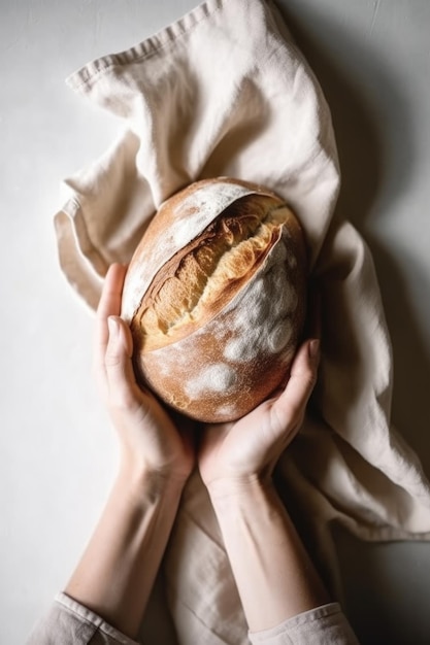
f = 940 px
The crusty bread crust at 218,299 measures 146 millimeters across.
Judging by eye, the crusty bread crust at 218,299 is 748 millimeters from the camera.
